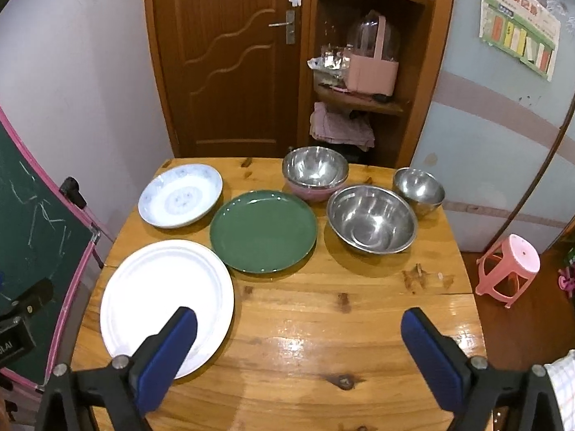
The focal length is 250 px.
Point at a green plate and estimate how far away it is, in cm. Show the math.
Position in the image: (264, 236)
Opposite edges: (210, 237), (317, 227)
Apparent span = √((317 - 210)² + (237 - 227)²) = 107 px
Real span ≈ 17.5 cm
Distance from the camera = focal length × real span / apparent span = 250 × 17.5 / 107 = 40.9 cm
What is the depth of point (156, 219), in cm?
41.4
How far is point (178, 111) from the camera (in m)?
1.29
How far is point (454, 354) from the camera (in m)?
0.07
